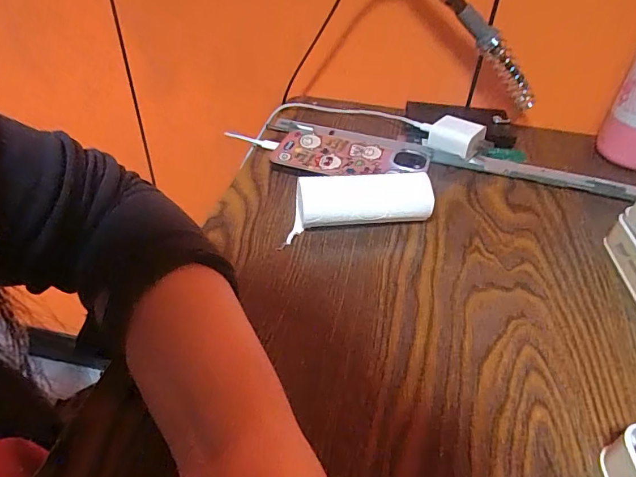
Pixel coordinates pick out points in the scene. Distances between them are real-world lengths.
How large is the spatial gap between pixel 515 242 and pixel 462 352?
12.4cm

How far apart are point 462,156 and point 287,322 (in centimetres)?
23.9

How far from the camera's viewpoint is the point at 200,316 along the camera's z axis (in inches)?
8.41

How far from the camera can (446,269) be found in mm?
322

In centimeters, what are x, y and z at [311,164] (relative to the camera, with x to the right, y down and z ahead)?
(-0.6, -6.9, 41.3)

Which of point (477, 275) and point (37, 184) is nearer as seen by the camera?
point (37, 184)

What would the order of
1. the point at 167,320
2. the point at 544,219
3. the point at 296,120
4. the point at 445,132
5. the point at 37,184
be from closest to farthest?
the point at 167,320 → the point at 37,184 → the point at 544,219 → the point at 445,132 → the point at 296,120

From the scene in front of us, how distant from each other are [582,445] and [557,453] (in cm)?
1.6

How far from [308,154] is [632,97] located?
301 mm

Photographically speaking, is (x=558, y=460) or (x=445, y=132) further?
(x=445, y=132)

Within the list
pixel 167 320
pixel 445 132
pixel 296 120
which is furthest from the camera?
pixel 296 120

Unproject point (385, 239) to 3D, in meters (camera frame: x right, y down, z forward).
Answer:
(0.053, 0.001, 0.344)

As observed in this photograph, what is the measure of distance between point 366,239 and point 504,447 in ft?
0.552

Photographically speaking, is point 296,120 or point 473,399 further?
point 296,120

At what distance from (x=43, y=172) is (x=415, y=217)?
25.5 centimetres

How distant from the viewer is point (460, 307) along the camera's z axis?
0.970 feet

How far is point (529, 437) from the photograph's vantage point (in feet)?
0.757

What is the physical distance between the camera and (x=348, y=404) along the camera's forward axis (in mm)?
242

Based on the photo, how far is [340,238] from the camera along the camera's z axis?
1.132 feet

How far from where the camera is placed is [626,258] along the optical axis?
1.043ft

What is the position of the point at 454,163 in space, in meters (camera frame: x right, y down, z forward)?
(0.131, -0.072, 0.420)

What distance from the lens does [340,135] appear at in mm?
449

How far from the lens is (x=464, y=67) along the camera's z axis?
491mm
